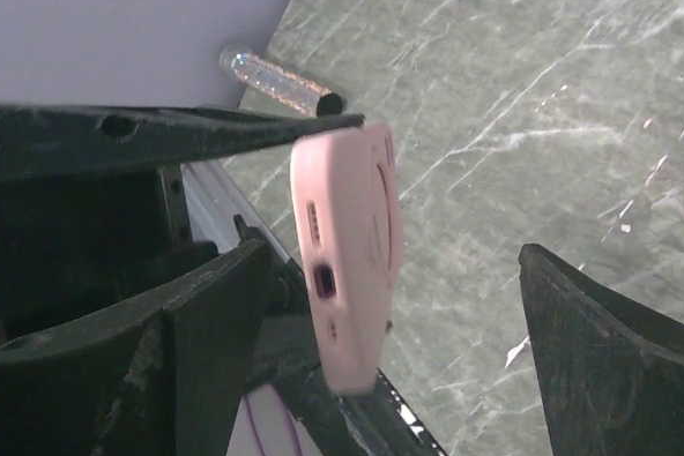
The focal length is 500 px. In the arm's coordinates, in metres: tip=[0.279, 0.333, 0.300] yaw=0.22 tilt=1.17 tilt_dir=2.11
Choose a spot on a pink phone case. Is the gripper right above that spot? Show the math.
Pink phone case: at (352, 248)
Spot straight below the gripper: (393, 251)
Gap right in the picture ≈ -0.001 m
Gap up in the picture ≈ 0.000 m
Picture right, in the arm's axes = (cos(yaw), sin(yaw)) = (cos(0.22), sin(0.22)) = (0.976, 0.218)
Picture up, in the arm's axes = (-sin(yaw), cos(yaw)) = (-0.218, 0.976)
Move = gap right · picture right + gap up · picture up = -0.001 · (0.976, 0.218) + 0.000 · (-0.218, 0.976) = (-0.001, 0.000) m
Target = tip + move = (0.279, 0.333) + (-0.001, 0.000) = (0.278, 0.333) m
Distance to move = √((-0.001)² + 0.000²) = 0.001 m
Lined up (within 0.02 m)? 0.001 < 0.02, so yes
